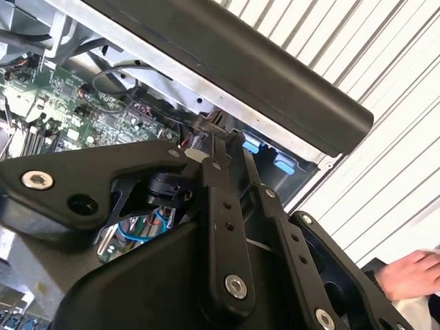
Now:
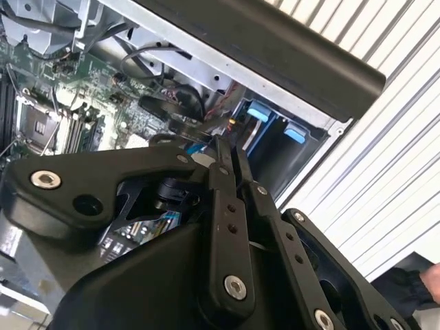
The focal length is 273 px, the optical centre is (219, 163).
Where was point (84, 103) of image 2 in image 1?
[43, 114]
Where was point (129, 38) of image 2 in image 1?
[104, 54]
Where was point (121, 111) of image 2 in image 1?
[87, 124]
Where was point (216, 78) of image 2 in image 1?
[199, 100]
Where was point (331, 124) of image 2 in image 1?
[321, 158]
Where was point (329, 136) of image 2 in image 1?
[319, 169]
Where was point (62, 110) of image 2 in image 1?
[16, 121]
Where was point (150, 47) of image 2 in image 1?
[127, 65]
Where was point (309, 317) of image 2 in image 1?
on the gripper
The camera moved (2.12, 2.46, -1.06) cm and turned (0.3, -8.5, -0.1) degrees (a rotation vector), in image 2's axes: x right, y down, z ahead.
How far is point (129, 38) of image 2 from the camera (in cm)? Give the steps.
Same point in image 1: (104, 54)
Lens distortion: small
Corrected for the turn = (104, 54) rotated by (-0.3, 8.5, 0.1) degrees = (150, 61)
Parallax in y = 61 - 38 = 23 px
Pixels from centre = 61 - 163 = -102 px
Depth = (focal length × move down - pixels from centre × move ahead) / parallax = (273 × 2.46 - (-102) × (-1.06)) / 23 = (671.58 - 108.12) / 23 = 563.46 / 23 = 24.5 cm
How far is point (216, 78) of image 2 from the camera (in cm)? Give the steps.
Same point in image 1: (199, 100)
Lens distortion: small
Corrected for the turn = (199, 100) rotated by (-0.3, 8.5, 0.1) degrees = (240, 101)
Parallax in x = 240 - 216 = 24 px
Pixels from centre = 240 - 219 = 21 px
Depth = (focal length × move right - pixels from centre × move ahead) / parallax = (273 × 2.12 - 21 × (-1.06)) / 24 = (578.76 - (-22.26)) / 24 = 601.02 / 24 = 25.0 cm
